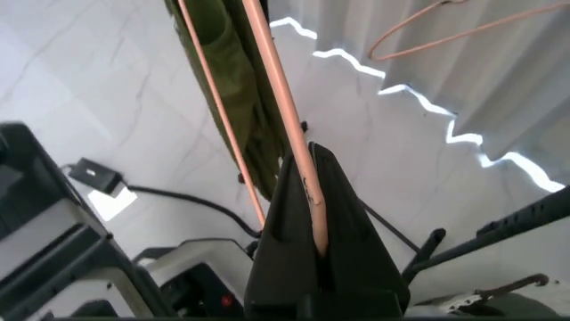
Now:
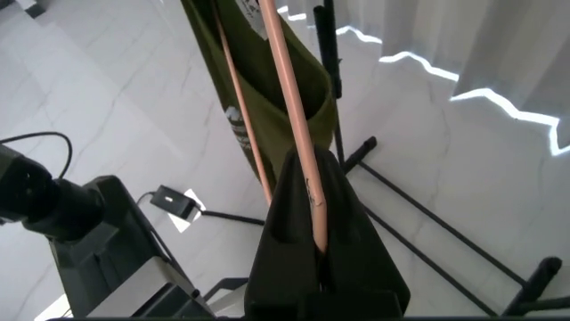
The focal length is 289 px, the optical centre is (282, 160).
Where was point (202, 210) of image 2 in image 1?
[129, 185]
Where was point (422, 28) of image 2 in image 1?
[354, 26]
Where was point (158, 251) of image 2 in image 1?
[68, 194]
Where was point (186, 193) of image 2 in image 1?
[111, 166]
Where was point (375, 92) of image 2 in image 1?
[309, 81]
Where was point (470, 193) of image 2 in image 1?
[383, 176]
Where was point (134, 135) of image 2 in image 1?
[53, 103]
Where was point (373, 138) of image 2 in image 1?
[305, 123]
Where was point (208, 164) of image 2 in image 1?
[138, 139]
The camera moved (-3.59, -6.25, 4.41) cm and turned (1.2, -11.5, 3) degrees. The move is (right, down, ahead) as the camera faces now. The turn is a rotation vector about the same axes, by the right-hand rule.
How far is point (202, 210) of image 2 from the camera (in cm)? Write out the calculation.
Same point in image 1: (129, 185)
Lens distortion: small
With the camera's turn undone = (129, 185) rotated by (-1.2, 11.5, -3) degrees = (198, 195)
Parallax in y = 195 - 210 = -15 px
Pixels from centre = 195 - 160 = 35 px
Depth = (focal length · move down - pixels from centre · move ahead) / parallax = (289 · (-6.25) - 35 · 4.41) / (-15) = (-1806.25 - 154.35) / (-15) = -1960.6 / (-15) = 130.7 cm
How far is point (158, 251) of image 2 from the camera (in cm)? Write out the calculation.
Same point in image 1: (68, 194)
Lens distortion: small
With the camera's turn undone = (68, 194) rotated by (-1.2, 11.5, -3) degrees = (149, 205)
Parallax in y = 205 - 251 = -46 px
Pixels from centre = 205 - 160 = 45 px
Depth = (focal length · move down - pixels from centre · move ahead) / parallax = (289 · (-6.25) - 45 · 4.41) / (-46) = (-1806.25 - 198.45) / (-46) = -2004.7 / (-46) = 43.6 cm
